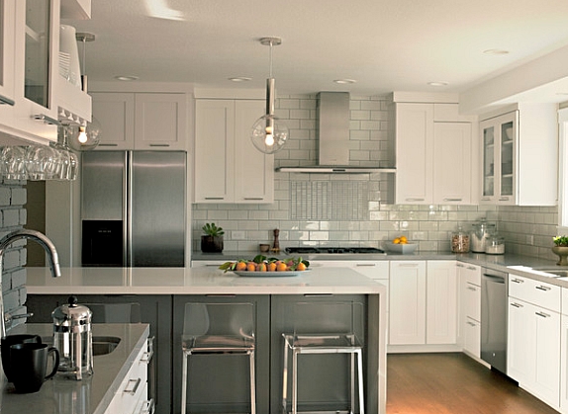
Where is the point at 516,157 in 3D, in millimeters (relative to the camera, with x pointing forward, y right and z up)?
(6329, 2072, 442)

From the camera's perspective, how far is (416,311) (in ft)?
22.8

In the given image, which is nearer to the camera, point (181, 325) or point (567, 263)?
point (181, 325)

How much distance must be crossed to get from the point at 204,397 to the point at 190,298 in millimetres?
653

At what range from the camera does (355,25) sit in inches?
177

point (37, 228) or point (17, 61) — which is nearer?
point (17, 61)

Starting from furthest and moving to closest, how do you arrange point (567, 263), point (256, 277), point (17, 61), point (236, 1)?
1. point (567, 263)
2. point (256, 277)
3. point (236, 1)
4. point (17, 61)

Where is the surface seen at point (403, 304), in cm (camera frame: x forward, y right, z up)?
(691, 116, -96)

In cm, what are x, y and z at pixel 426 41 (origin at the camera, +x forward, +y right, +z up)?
(494, 100, 115)

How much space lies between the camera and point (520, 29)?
4.53 m

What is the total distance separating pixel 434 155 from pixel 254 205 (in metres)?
1.92

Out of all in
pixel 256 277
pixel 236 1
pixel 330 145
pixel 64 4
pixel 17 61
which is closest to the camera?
pixel 17 61

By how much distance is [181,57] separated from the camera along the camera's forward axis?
5.59m

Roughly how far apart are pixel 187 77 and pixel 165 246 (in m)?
1.59

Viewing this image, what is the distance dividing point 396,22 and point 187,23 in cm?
132

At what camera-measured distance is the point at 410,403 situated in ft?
17.2

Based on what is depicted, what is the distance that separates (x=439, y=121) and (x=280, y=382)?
3.67 m

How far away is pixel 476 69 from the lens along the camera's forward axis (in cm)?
589

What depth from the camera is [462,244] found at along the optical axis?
736 centimetres

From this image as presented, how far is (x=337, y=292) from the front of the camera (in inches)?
174

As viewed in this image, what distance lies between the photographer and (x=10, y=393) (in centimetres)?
200

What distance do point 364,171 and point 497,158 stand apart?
1.27 metres

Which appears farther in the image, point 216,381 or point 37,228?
point 37,228
